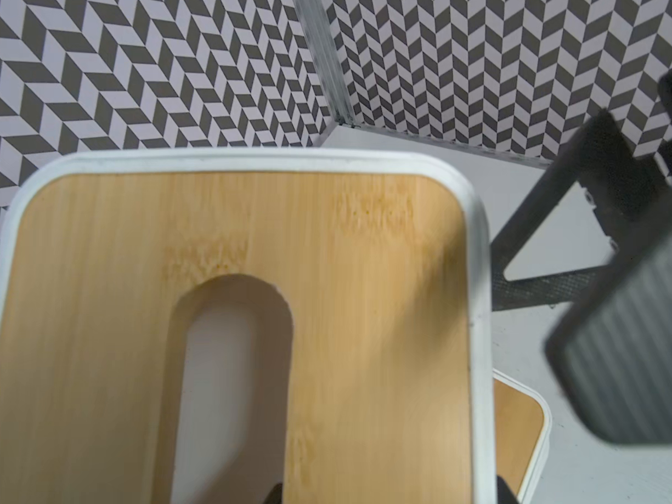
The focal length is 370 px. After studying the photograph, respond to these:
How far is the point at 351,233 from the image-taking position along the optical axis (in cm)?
9.6

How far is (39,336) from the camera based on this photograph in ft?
0.316

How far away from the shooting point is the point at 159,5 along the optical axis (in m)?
0.456

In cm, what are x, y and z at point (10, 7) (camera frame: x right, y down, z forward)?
(-29.2, -20.4, 36.3)

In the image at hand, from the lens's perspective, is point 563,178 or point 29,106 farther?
point 29,106

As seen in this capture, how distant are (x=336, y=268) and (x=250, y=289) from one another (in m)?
0.024

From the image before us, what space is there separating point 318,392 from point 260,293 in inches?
1.17

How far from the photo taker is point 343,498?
8.2cm

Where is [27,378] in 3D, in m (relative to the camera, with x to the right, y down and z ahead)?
(-0.076, 0.030, 0.094)

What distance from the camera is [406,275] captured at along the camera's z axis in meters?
0.092

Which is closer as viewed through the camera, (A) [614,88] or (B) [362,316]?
(B) [362,316]

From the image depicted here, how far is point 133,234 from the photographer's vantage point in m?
0.103

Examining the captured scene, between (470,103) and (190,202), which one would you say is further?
(470,103)

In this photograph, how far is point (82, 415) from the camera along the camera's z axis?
92 millimetres

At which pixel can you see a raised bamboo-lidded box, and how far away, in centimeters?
[320, 249], 9.6 centimeters

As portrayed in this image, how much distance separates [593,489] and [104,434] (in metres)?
0.393

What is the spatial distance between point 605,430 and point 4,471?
0.123m

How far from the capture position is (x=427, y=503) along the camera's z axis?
0.080 m
